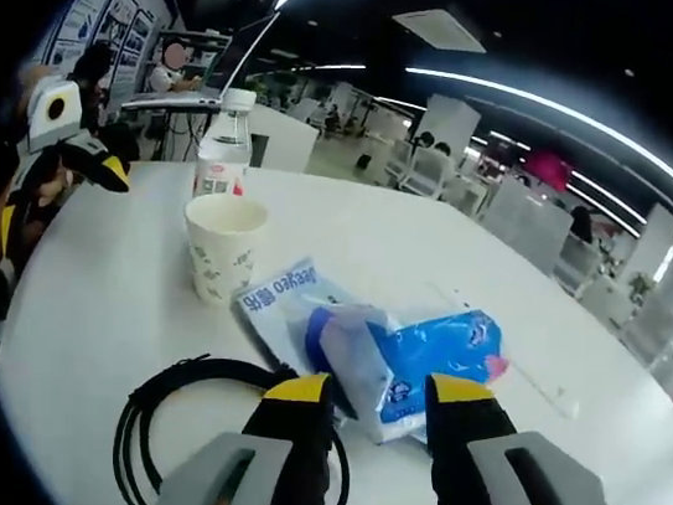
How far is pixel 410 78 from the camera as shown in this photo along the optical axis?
414.1 centimetres

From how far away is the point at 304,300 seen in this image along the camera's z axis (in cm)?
24.7

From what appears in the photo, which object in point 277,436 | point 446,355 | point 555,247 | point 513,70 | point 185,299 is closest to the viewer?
point 277,436

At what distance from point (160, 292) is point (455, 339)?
0.849 ft

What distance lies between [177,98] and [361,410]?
647 mm

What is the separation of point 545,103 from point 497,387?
4302 millimetres

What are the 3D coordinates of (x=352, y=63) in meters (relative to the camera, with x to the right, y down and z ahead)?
(0.173, -3.894, 4.446)

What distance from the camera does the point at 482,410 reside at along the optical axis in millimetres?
70

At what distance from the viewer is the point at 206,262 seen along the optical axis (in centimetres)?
19.2

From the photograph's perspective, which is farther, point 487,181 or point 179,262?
point 487,181

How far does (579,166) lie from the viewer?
295.9 cm

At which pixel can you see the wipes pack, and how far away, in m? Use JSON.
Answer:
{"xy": [412, 354], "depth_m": 0.143}

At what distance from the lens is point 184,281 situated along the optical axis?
23.6 centimetres

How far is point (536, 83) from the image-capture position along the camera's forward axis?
226.7cm

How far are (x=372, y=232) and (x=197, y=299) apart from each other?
0.34 meters

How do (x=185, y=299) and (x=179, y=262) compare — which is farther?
(x=179, y=262)

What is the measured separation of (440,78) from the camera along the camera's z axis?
12.676 ft

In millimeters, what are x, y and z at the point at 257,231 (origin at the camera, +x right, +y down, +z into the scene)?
(-60, -16, 194)
